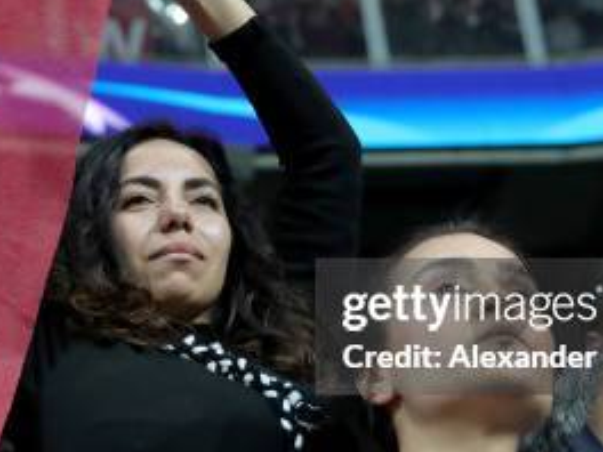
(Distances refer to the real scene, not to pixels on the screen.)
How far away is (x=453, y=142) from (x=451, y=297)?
23.5ft

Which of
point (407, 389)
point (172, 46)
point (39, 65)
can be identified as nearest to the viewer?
point (407, 389)

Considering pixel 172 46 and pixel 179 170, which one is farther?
pixel 172 46

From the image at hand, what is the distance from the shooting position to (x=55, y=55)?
2.07m

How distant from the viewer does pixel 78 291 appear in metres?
2.04

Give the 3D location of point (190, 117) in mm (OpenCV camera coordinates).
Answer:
(-543, -532, 8431)

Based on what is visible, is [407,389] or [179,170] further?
[179,170]

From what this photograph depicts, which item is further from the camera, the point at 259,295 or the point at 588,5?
the point at 588,5

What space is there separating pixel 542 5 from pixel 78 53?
806 centimetres

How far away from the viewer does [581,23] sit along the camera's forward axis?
974 cm

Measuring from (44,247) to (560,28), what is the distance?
807 centimetres

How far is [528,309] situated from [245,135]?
22.6 feet

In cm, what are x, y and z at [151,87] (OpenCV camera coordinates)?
(-73, -68, 838)

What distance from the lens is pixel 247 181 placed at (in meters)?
8.53

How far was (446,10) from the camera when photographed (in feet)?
32.4

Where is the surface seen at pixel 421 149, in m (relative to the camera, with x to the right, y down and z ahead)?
(0.60, -0.39, 8.76)

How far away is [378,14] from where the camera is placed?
977 cm

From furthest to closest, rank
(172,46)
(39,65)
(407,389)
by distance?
(172,46) → (39,65) → (407,389)

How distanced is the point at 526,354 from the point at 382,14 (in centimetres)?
820

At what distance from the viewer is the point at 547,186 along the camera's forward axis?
925 cm

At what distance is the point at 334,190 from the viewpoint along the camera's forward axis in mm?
2157

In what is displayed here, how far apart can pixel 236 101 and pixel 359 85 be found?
725mm

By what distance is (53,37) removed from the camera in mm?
2076
